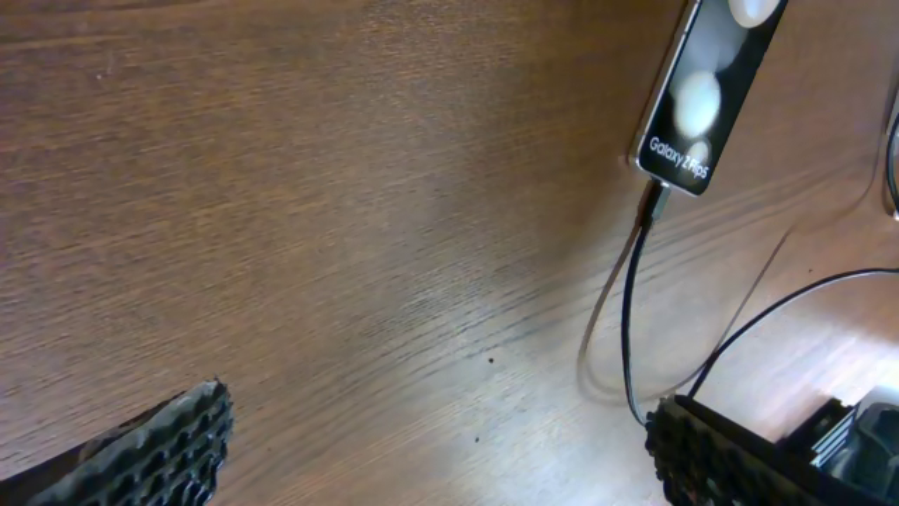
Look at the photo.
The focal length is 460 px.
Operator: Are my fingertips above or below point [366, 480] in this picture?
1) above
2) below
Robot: 1
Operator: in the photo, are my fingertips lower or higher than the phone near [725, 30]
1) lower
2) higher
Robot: 1
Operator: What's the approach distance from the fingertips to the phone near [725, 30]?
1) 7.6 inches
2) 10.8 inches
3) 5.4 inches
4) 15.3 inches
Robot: 1
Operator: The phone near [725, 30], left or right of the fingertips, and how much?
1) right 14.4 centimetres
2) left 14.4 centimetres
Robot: 1
